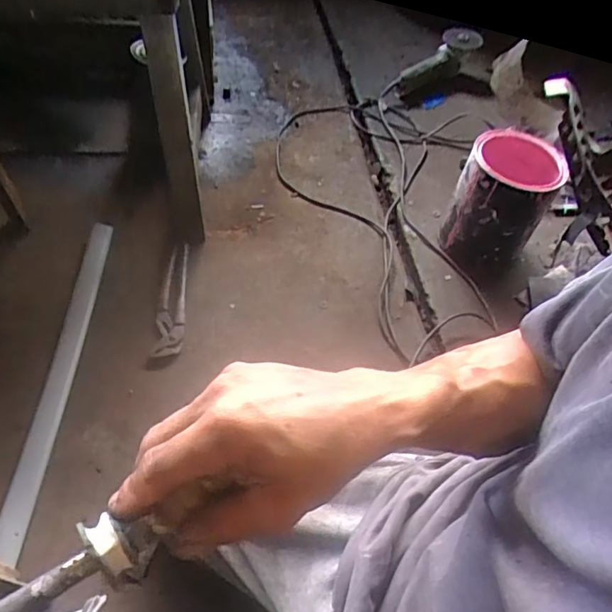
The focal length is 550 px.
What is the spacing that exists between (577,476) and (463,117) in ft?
3.82

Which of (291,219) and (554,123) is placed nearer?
(291,219)

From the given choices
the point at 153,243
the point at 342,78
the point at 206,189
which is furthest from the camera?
the point at 342,78

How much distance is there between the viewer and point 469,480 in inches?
18.02

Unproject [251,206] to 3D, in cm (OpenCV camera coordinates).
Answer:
(-10.7, -19.6, 108.1)

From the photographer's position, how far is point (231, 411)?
0.804 feet

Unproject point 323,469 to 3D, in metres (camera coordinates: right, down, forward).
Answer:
(0.008, 0.076, 0.257)

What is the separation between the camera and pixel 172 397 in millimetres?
840

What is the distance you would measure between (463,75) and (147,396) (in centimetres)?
106.7

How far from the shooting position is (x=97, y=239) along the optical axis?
96.4cm

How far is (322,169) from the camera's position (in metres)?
1.18

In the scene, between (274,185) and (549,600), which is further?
(274,185)

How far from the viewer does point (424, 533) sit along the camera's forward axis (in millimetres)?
437

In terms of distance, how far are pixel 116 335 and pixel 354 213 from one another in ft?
1.74

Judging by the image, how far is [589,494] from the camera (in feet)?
0.90

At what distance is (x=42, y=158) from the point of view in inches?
40.21

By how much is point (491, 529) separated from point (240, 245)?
0.74 metres

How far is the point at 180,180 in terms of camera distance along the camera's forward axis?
3.065ft

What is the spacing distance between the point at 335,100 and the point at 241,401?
1282 millimetres

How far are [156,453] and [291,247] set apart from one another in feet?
2.60

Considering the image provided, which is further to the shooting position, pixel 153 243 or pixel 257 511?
pixel 153 243

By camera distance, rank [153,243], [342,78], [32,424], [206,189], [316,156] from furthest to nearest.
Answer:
1. [342,78]
2. [316,156]
3. [206,189]
4. [153,243]
5. [32,424]

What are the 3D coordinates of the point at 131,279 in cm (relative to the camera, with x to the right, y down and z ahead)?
(-28.0, -4.3, 88.1)
